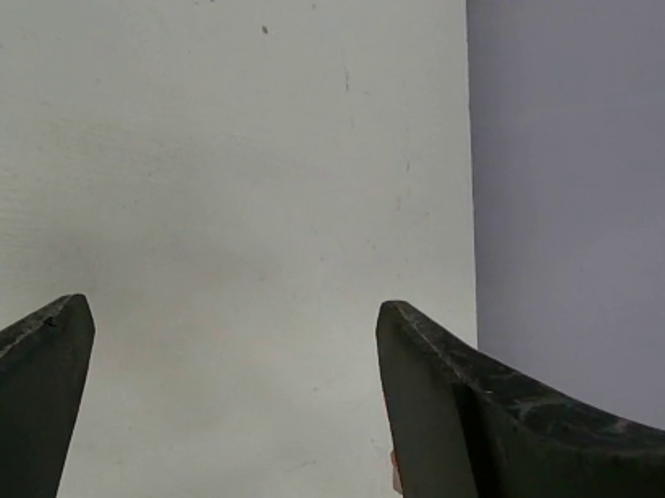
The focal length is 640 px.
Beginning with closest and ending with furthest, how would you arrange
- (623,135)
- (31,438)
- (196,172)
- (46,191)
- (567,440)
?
1. (567,440)
2. (31,438)
3. (46,191)
4. (196,172)
5. (623,135)

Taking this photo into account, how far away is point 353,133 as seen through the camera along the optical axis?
55.7 cm

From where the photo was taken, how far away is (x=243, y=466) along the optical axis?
0.426 meters

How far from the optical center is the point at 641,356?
29.15 inches

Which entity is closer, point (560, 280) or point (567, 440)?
point (567, 440)

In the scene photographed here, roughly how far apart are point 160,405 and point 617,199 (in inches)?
23.18

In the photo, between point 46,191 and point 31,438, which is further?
point 46,191

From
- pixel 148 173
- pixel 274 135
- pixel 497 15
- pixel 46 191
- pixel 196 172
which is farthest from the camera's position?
pixel 497 15

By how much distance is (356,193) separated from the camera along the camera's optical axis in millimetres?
559

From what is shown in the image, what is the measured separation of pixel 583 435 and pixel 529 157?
2.533 ft

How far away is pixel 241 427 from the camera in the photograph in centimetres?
42.6

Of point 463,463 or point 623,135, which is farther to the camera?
point 623,135

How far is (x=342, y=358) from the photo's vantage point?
20.89 inches

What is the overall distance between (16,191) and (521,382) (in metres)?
0.271

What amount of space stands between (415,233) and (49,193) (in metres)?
0.406

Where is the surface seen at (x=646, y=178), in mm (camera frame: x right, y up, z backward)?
(342, 78, -739)

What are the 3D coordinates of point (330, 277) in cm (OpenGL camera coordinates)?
(-0.2, -2.3, -52.0)

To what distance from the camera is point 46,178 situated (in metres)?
0.307

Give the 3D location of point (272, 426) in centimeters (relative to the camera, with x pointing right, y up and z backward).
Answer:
(-4.3, -12.7, -45.3)

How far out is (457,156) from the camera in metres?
0.741

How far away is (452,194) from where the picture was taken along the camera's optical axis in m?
0.728

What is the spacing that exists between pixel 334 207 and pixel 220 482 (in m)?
0.233

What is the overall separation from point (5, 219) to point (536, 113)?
26.28 inches
